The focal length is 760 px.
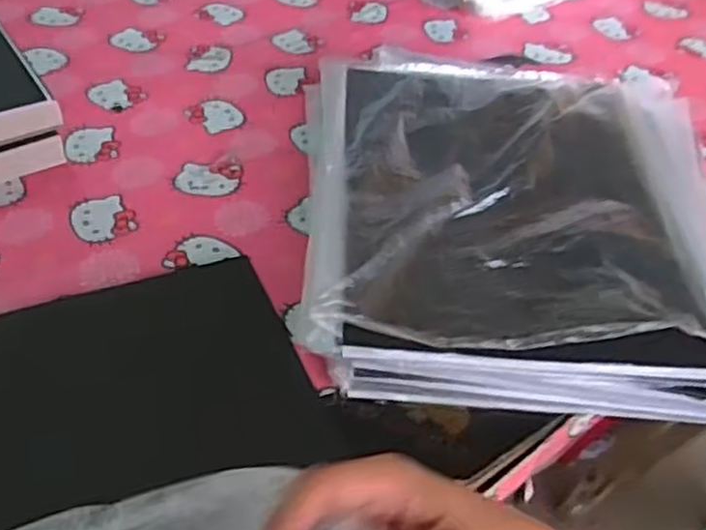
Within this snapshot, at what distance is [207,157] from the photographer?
100.9 centimetres

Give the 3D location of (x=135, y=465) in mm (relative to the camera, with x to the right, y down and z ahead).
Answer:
(-216, 196, 740)

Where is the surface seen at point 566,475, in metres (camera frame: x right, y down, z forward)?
(0.441, 0.439, 1.677)

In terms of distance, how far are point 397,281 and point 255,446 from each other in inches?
8.77

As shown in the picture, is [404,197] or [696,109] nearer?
[404,197]

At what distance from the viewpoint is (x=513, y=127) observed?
102.2cm

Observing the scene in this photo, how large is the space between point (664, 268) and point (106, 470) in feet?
2.040

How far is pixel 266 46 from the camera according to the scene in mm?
1253

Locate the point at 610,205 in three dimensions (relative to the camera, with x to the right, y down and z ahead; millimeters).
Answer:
(297, -72, 921)

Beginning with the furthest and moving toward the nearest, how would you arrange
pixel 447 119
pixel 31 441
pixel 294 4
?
pixel 294 4 > pixel 447 119 > pixel 31 441

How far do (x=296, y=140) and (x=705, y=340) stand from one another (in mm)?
559

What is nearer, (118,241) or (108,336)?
(108,336)

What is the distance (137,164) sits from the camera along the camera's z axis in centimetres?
98.7

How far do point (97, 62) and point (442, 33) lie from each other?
23.52 inches

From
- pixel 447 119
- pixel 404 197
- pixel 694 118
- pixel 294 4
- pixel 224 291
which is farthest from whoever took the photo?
pixel 294 4

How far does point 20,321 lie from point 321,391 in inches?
12.86

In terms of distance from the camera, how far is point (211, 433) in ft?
2.451

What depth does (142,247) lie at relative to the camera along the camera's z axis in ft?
2.849

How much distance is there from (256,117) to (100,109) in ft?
0.748

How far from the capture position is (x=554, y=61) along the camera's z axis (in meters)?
1.294

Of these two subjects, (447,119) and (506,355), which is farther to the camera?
(447,119)

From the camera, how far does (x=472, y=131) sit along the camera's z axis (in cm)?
101.8

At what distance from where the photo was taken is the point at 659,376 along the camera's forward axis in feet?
2.551
